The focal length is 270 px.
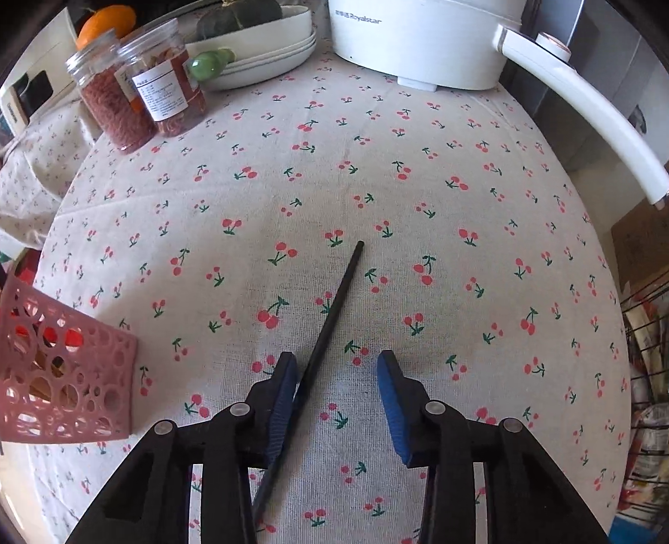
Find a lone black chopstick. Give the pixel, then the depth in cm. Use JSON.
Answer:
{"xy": [332, 317], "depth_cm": 13.1}

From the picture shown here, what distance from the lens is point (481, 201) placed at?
16.2 cm

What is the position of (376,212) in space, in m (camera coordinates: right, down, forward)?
(0.026, -0.036, 0.158)

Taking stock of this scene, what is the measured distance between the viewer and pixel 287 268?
0.472ft

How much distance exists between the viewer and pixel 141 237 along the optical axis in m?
0.16

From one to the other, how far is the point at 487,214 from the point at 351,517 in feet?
0.66

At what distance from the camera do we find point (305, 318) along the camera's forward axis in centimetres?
13.2

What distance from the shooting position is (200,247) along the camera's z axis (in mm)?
151

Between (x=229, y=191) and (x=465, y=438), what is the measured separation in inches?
7.35

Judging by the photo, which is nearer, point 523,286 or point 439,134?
point 523,286

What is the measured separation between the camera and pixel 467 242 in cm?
14.9

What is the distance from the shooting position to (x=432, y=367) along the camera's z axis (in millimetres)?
120

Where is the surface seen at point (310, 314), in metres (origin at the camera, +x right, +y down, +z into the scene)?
(-0.012, 0.022, 0.133)

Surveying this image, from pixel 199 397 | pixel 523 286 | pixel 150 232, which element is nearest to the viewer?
pixel 199 397

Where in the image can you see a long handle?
(591,97)

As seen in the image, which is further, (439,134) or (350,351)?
(439,134)

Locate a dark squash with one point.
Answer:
[256, 12]

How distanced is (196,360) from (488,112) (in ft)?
1.11

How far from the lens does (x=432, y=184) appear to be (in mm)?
167

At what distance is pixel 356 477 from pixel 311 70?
0.36 metres
